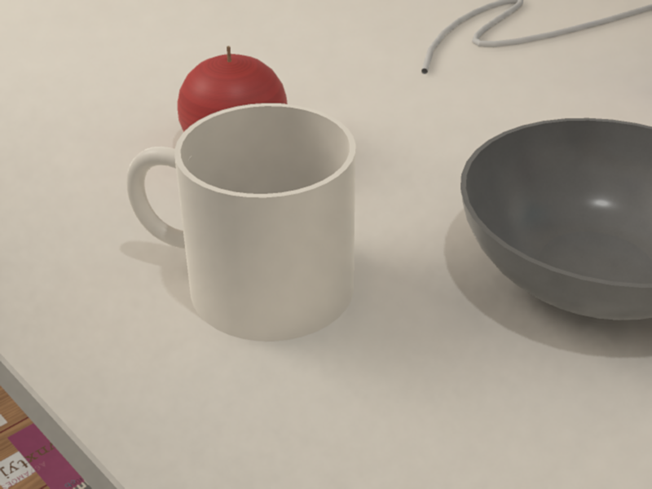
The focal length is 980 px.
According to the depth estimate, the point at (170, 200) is 62 cm from the camera.
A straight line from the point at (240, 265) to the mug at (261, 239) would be 2 cm long.
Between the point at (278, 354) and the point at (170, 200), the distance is 16 cm.
